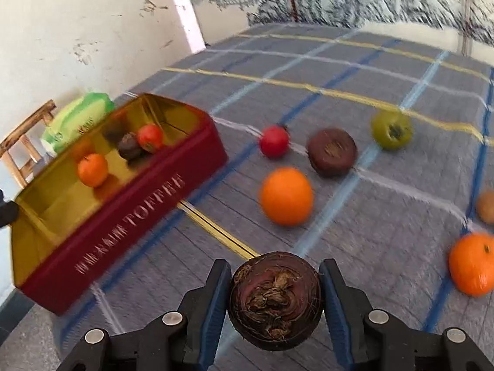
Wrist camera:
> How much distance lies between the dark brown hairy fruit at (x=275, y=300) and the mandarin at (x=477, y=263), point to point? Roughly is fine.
12 cm
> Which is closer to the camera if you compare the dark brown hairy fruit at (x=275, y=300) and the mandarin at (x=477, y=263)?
the dark brown hairy fruit
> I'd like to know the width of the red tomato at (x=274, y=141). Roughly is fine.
3 cm
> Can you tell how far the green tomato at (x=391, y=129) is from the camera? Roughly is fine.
21 cm
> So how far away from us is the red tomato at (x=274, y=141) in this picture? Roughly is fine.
23 cm
